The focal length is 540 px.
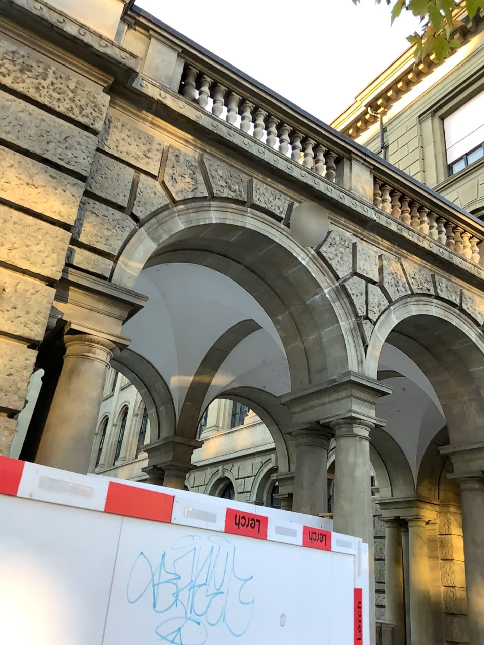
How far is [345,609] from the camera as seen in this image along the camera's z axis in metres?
4.60

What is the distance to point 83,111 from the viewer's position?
186 inches

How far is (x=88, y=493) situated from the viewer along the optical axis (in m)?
2.59

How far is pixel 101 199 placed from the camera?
15.4 feet

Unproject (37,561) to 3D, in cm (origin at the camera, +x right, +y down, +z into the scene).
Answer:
(-89, 108, 234)

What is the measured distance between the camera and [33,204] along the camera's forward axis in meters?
4.13

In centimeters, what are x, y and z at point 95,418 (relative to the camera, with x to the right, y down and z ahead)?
(-113, 80, 419)

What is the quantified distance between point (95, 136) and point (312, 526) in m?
3.80

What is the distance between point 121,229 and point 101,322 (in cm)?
95

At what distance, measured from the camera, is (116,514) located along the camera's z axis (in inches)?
108

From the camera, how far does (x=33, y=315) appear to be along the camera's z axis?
3896 millimetres

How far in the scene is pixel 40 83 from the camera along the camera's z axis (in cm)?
454

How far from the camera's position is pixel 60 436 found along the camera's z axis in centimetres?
399

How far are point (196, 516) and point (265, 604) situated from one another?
38.2 inches

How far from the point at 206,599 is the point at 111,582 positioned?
806 millimetres

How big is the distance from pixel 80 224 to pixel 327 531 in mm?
3280

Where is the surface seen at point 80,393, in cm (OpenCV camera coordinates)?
(-125, 60, 418)
